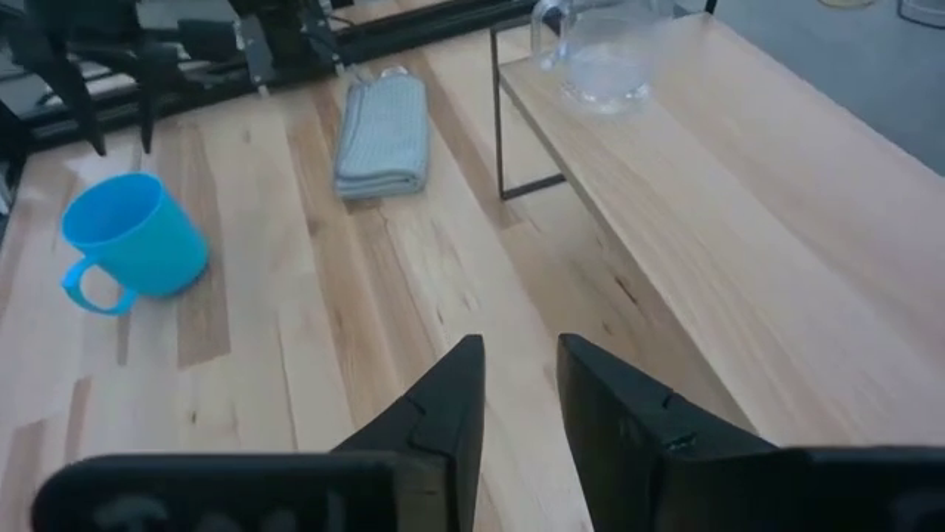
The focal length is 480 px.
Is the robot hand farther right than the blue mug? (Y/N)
Y
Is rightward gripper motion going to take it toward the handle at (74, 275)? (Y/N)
N
